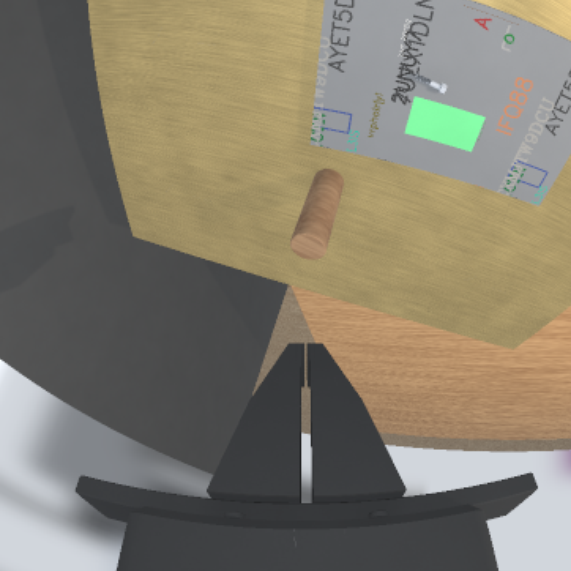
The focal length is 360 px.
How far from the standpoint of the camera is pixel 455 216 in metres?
0.275

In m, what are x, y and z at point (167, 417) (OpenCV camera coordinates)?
(-0.252, 0.280, 0.695)

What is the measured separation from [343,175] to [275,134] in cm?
6.4

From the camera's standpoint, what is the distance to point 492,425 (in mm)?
664

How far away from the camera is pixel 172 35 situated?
0.684 ft

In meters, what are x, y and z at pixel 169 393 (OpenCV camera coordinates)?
(-0.246, 0.228, 0.703)

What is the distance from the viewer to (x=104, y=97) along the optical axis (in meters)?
0.266

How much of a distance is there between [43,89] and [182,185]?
1.019ft

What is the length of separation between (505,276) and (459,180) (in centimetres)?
13.0

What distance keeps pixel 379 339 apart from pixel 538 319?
217mm

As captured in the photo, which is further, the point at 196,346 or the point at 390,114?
the point at 196,346

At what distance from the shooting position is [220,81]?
0.234 metres

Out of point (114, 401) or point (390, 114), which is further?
point (114, 401)

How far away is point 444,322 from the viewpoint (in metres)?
0.400

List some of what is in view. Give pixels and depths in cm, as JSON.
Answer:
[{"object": "cylinder", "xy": [317, 215], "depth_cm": 24.3}, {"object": "bolt", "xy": [432, 84], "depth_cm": 18.1}, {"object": "book", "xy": [485, 68], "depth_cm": 16.4}]

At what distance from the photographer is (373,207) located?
11.61 inches

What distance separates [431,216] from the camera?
283mm
